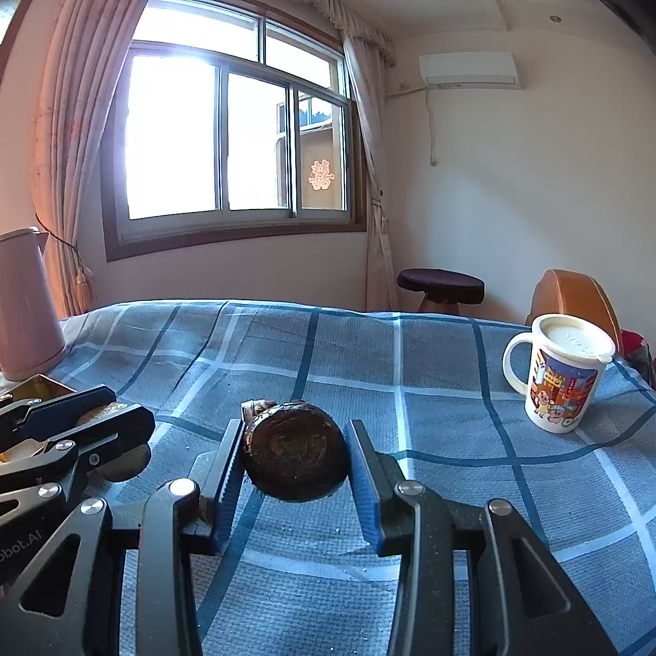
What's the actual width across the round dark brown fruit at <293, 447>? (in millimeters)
36
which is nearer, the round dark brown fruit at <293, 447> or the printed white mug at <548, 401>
round dark brown fruit
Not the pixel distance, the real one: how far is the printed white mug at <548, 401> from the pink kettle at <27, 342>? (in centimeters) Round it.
68
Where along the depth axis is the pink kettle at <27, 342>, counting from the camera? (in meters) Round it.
0.35
